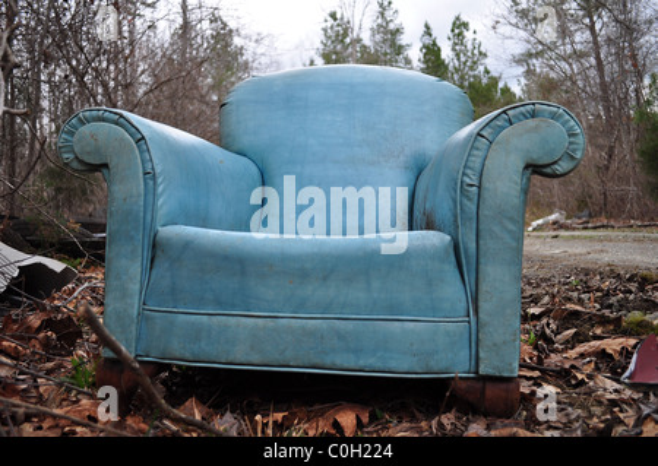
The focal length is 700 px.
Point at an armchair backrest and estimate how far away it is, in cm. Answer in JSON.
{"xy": [341, 135], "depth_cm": 173.8}
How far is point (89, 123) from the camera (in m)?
1.219
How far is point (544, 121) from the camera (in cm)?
116.7
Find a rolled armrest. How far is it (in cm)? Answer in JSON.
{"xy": [494, 211], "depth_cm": 116.7}
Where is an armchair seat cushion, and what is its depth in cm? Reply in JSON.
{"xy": [306, 304], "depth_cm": 116.1}
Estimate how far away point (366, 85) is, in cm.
177.4
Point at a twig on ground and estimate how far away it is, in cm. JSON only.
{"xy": [142, 376], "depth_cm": 96.6}
